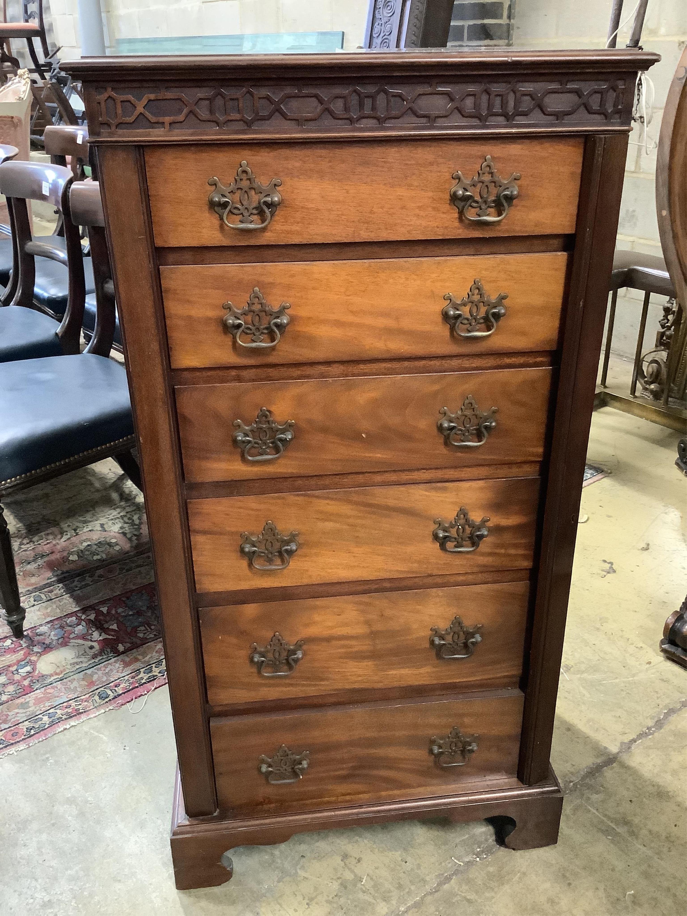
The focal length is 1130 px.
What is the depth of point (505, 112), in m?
1.24
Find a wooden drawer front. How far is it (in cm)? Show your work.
Position in the image: (362, 189)
Edges: (149, 193), (578, 186)
Apparent size = √((578 − 149)² + (193 − 186)²) = 429 px
Actual size ≈ 47.5 cm
Depth = focal length × actual size / apparent size = 1130 × 47.5 / 429 = 125.1 cm
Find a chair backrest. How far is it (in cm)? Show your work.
Position in the image: (101, 262)
Edges: (86, 181), (108, 355)
Apparent size = √((108 − 86)² + (355 − 181)²) = 175 px
Actual size ≈ 35.0 cm
Depth = focal length × actual size / apparent size = 1130 × 35.0 / 175 = 226.0 cm
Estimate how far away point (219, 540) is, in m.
1.42
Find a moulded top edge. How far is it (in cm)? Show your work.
Position in the image: (354, 61)
Edges: (60, 66), (656, 57)
Apparent size = √((656 − 60)² + (66 − 57)²) = 596 px
Actual size ≈ 62.8 cm
Depth = focal length × actual size / apparent size = 1130 × 62.8 / 596 = 119.1 cm
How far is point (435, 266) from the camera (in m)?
1.31
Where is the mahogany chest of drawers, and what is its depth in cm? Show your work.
Position in the image: (361, 416)
Edges: (355, 820), (367, 57)
Apparent size = √((367 − 355)² + (820 − 57)²) = 763 px
Actual size ≈ 91.8 cm
Depth = focal length × actual size / apparent size = 1130 × 91.8 / 763 = 136.0 cm
